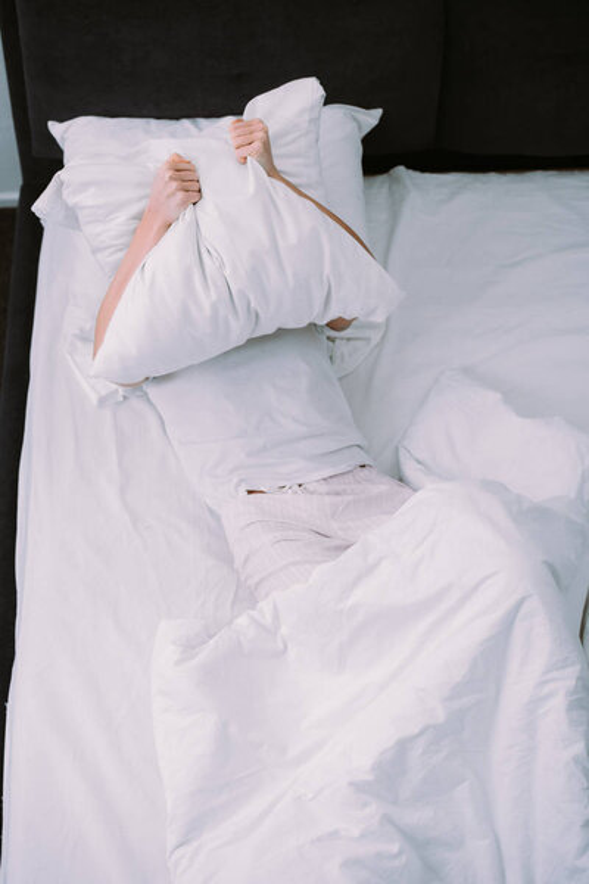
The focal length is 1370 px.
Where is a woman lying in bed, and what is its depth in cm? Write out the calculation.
Location: (302, 420)
Edges: (178, 155), (324, 557)
Span in pixels = sqrt((324 - 178)**2 + (557 - 155)**2) = 428 px
Physical span ~ 82.1 cm
Depth = focal length * physical span / span in pixels = 1370 * 82.1 / 428 = 262.8 cm
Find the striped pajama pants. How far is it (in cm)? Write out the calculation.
Location: (305, 525)
Edges: (233, 556), (404, 483)
Span in pixels = sqrt((404 - 233)**2 + (556 - 483)**2) = 186 px
Physical span ~ 35.0 cm
Depth = focal length * physical span / span in pixels = 1370 * 35.0 / 186 = 257.8 cm
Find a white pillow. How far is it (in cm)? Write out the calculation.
Location: (286, 155)
Edges: (33, 205), (360, 176)
Span in pixels = sqrt((360 - 33)**2 + (205 - 176)**2) = 328 px
Physical span ~ 69.5 cm
Depth = focal length * physical span / span in pixels = 1370 * 69.5 / 328 = 290.3 cm
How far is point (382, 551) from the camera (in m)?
2.306
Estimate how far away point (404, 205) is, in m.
3.169
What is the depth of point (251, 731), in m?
2.249
